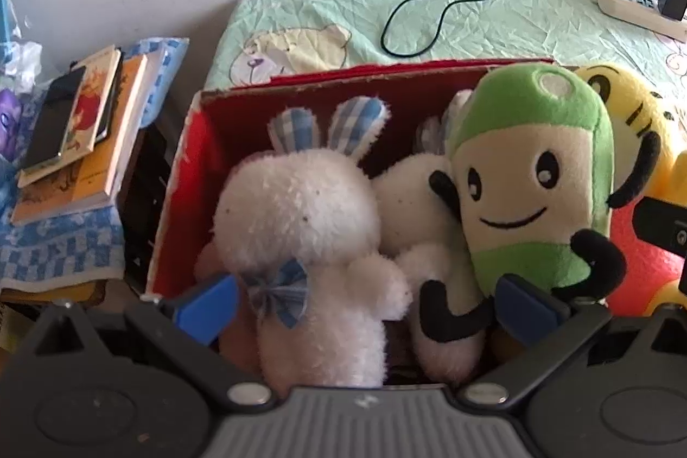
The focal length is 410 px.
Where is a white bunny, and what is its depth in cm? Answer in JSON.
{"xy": [298, 224], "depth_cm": 15.9}
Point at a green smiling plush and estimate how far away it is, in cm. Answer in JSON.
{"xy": [530, 188], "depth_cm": 15.4}
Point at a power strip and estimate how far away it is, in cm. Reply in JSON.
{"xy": [629, 1], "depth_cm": 49.1}
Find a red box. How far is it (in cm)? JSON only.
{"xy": [226, 124], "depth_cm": 26.5}
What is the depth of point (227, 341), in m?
0.207
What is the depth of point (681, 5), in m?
0.435
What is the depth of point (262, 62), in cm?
48.4
